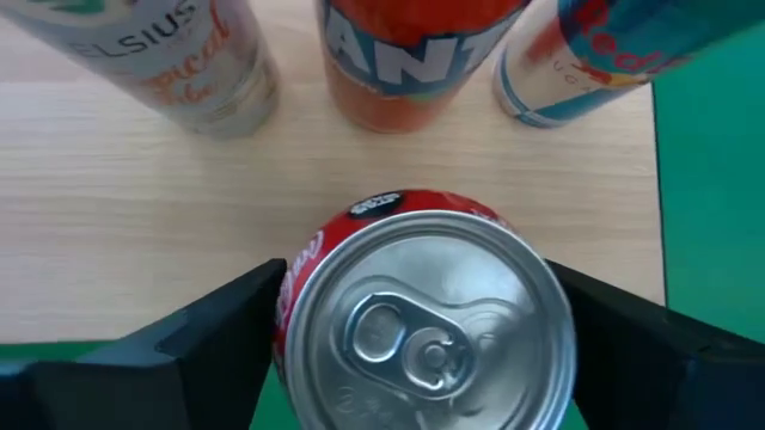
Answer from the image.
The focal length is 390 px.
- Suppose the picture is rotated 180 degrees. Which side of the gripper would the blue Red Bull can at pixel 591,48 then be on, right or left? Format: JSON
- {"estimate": "left"}
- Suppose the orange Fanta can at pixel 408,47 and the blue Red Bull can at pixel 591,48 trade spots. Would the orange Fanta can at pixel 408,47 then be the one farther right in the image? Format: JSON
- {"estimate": "yes"}
